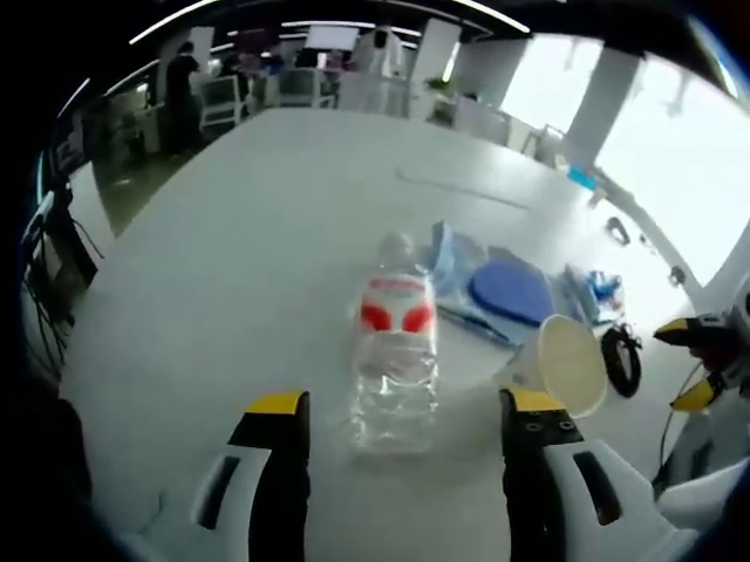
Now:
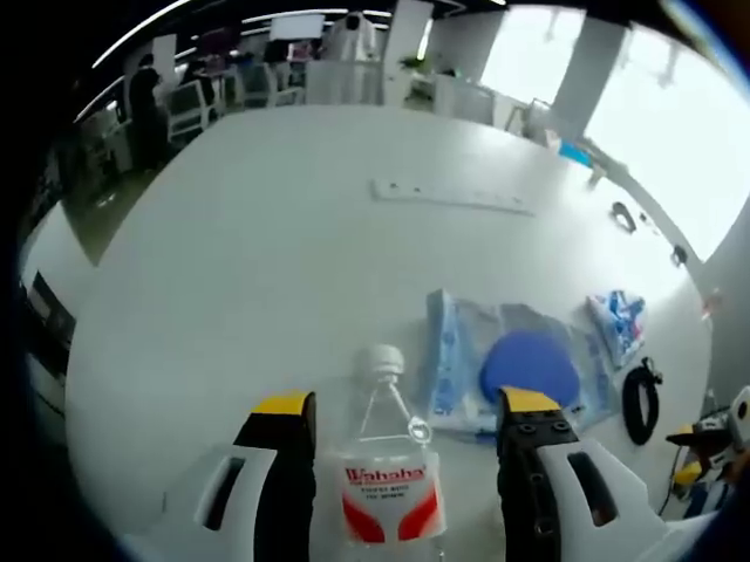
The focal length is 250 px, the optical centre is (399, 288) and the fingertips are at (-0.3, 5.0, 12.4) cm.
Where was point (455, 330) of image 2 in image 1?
[451, 249]
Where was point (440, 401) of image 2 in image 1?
[435, 284]
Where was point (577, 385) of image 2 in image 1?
[551, 311]
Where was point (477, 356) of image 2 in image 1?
[468, 270]
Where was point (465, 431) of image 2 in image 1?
[456, 312]
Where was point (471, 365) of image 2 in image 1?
[463, 275]
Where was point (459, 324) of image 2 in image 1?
[455, 250]
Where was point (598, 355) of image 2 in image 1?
[570, 299]
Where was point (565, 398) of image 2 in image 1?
[539, 317]
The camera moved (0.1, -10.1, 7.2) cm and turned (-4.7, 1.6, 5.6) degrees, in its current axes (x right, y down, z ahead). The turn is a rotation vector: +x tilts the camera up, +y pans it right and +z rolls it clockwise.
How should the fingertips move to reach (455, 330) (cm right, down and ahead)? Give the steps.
In image 1: (451, 249)
Lens distortion: small
Without the rotation = (451, 249) rotated by (4.7, -1.6, -5.6) degrees = (439, 223)
Disparity in y = 223 - 330 = -107 px
Pixels from centre = 223 - 288 = -65 px
Depth = (focal length · move down - pixels from centre · move ahead) / disparity = (250 · (-10.1) - (-65) · 7.2) / (-107) = (-2525 - (-468)) / (-107) = -2057 / (-107) = 19.2 cm
Right of the camera ≈ 4.4 cm
Down from the camera ≈ 3.4 cm
From the fingertips = (right, down, depth) - fingertips = (4.4, 3.4, 19.2) - (-0.3, 5.0, 12.4) = (4.7, -1.6, 6.8) cm
Is that point where the fingertips would close? no
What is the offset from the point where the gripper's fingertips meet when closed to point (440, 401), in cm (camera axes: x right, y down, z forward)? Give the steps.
In image 1: (435, 284)
Lens distortion: small
Without the rotation = (435, 284) rotated by (4.7, -1.6, -5.6) degrees = (427, 260)
Disparity in y = 260 - 401 = -141 px
Pixels from centre = 260 - 288 = -28 px
Depth = (focal length · move down - pixels from centre · move ahead) / disparity = (250 · (-10.1) - (-28) · 7.2) / (-141) = (-2525 - (-201.6)) / (-141) = -2323.4 / (-141) = 16.5 cm
Right of the camera ≈ 2.9 cm
Down from the camera ≈ 8.1 cm
From the fingertips = (right, down, depth) - fingertips = (2.9, 8.1, 16.5) - (-0.3, 5.0, 12.4) = (3.2, 3.1, 4.1) cm
Is that point where the fingertips would close? no
